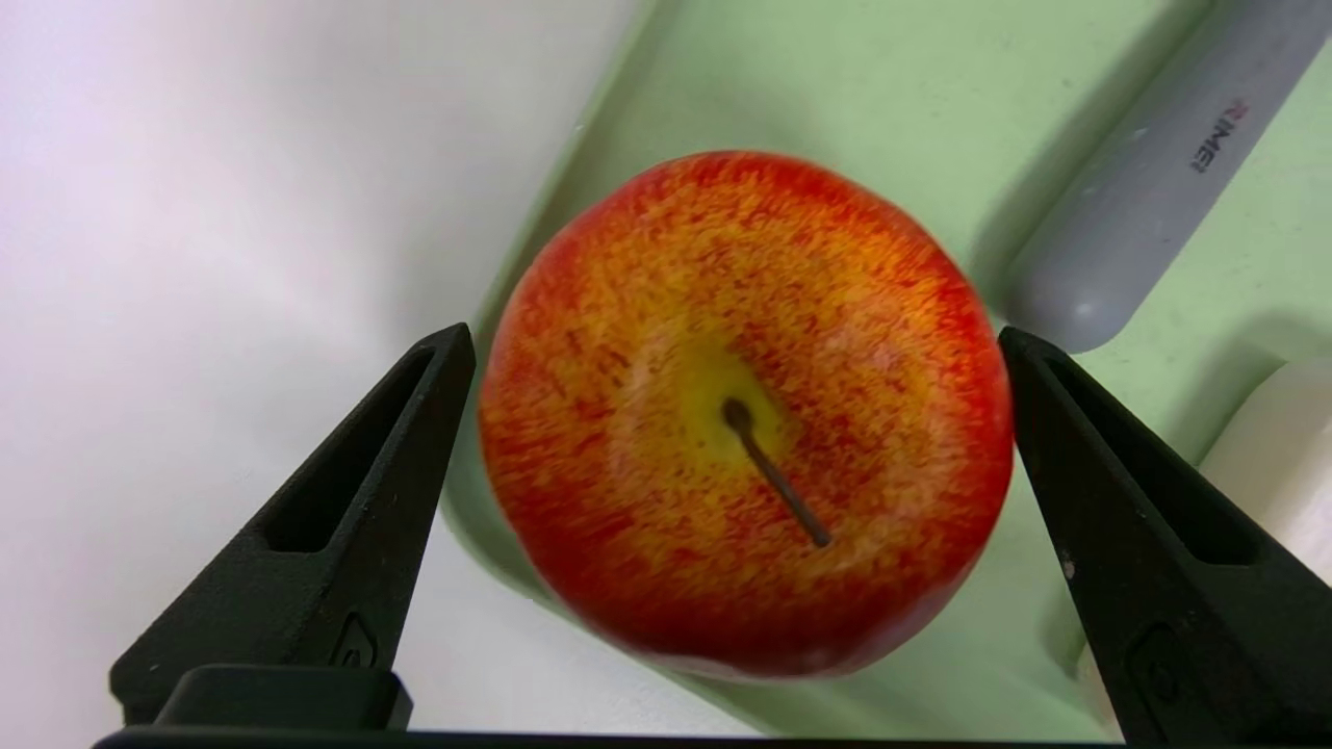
Q1. Please work out how wide the apple is. No need to be exact.
A1. 3 in

Q2. Which is nearest the camera out of the apple and the grey pen-like stick?
A2. the apple

